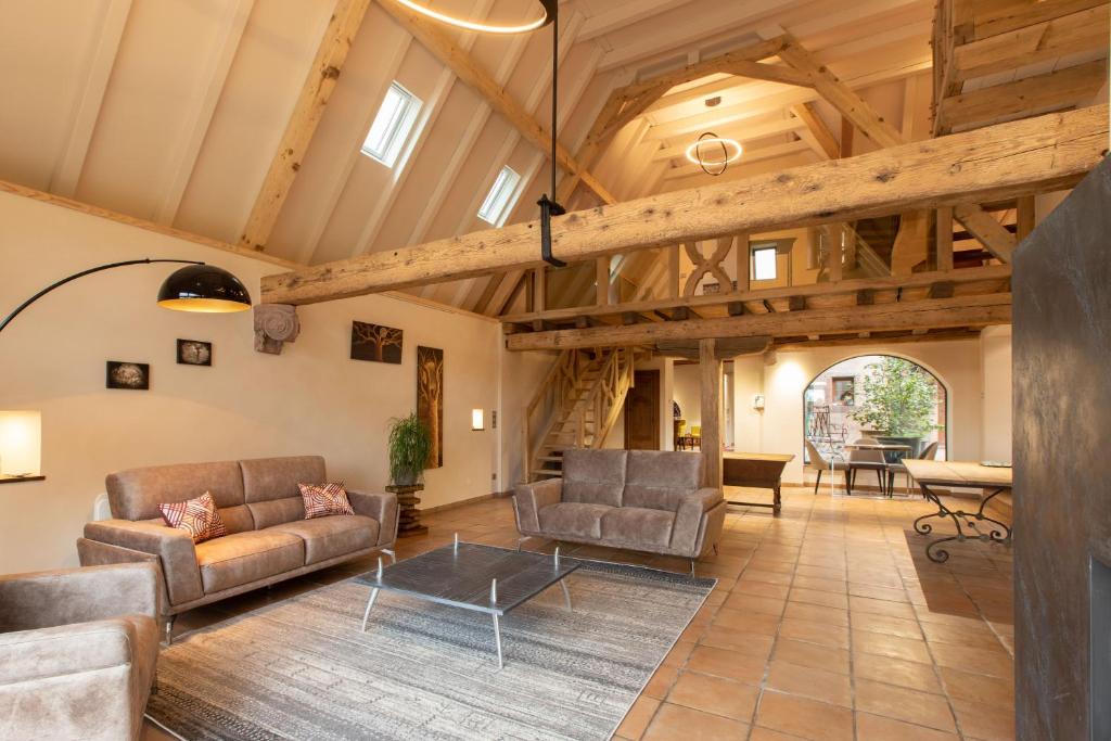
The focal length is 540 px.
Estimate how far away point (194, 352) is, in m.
4.348
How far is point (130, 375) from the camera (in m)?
3.940
